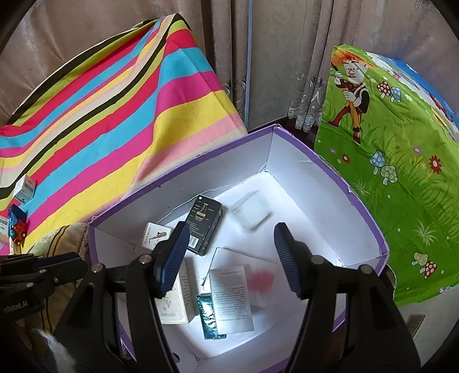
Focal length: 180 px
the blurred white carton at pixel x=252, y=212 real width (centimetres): 6
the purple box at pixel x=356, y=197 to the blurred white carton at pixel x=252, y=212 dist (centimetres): 16
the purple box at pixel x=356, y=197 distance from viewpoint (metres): 0.17
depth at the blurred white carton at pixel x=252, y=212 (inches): 11
